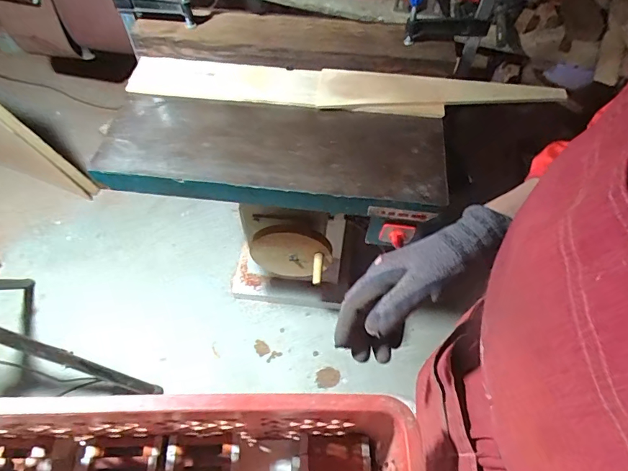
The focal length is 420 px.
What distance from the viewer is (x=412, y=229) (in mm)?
779

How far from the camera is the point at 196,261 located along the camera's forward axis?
5.098 ft

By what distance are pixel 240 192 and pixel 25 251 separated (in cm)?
116.7

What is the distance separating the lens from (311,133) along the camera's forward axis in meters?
0.783

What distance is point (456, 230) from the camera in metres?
0.374

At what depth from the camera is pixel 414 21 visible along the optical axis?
2.775ft

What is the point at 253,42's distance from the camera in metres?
0.851

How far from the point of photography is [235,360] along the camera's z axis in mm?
1347

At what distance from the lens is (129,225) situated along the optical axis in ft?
5.324

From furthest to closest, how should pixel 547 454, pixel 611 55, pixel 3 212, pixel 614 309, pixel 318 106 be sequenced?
pixel 3 212 → pixel 611 55 → pixel 318 106 → pixel 547 454 → pixel 614 309

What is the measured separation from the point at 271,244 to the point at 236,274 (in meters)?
0.517

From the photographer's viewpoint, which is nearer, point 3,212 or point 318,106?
point 318,106

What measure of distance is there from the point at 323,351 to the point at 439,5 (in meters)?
1.107

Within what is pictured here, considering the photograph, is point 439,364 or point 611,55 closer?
point 439,364

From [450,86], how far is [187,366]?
1085 millimetres

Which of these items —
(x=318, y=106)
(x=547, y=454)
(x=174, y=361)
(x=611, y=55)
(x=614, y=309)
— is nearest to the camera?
(x=614, y=309)

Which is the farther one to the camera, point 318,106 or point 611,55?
point 611,55

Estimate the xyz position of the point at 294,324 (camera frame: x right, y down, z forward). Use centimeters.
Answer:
(-6.6, 29.6, 140.0)

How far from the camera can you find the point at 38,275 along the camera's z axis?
1.450 metres

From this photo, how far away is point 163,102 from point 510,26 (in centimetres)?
96.9

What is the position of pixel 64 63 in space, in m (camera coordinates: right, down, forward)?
(-1.042, -0.718, 1.758)

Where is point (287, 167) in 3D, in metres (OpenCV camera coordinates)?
(-0.047, -0.121, 0.749)

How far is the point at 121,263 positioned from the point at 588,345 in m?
1.596
